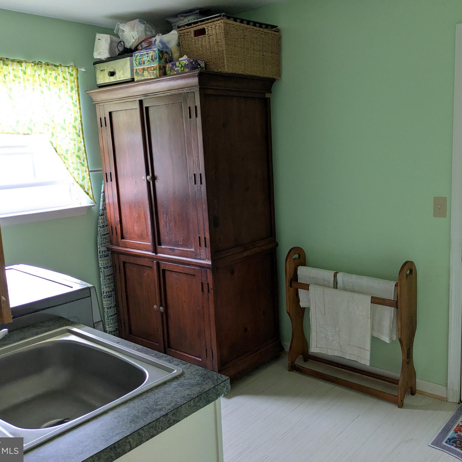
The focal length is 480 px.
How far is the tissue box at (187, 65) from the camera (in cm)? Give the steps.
Endpoints: (165, 68), (203, 61)
Physical size ≈ 23.6 cm
Size in the image = √((203 − 165)² + (68 − 61)²) = 39 px
Distance = focal length × physical size / size in the image = 480 × 23.6 / 39 = 290.5 cm
